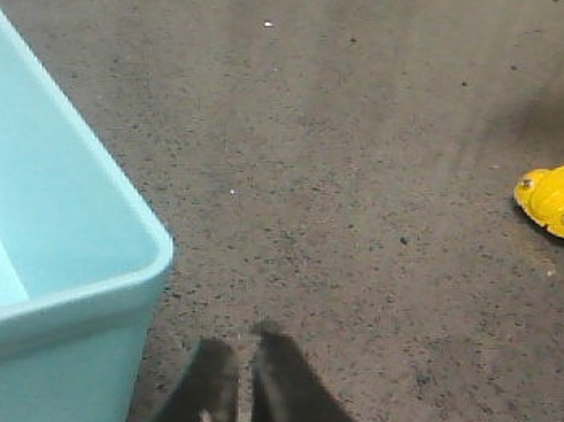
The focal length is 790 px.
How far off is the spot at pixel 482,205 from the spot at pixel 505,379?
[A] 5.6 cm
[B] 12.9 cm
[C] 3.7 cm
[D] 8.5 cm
B
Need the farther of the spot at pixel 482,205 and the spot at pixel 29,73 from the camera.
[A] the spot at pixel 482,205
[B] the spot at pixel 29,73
A
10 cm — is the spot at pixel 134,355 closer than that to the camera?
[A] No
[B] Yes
A
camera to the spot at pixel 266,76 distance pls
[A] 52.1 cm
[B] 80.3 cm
A
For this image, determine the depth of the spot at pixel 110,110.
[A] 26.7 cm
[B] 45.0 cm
B
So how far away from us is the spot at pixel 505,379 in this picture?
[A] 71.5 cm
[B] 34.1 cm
B
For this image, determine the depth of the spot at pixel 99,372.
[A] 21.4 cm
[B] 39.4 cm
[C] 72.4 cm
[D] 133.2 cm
A
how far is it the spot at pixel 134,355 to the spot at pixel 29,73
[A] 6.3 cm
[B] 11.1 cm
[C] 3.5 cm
B
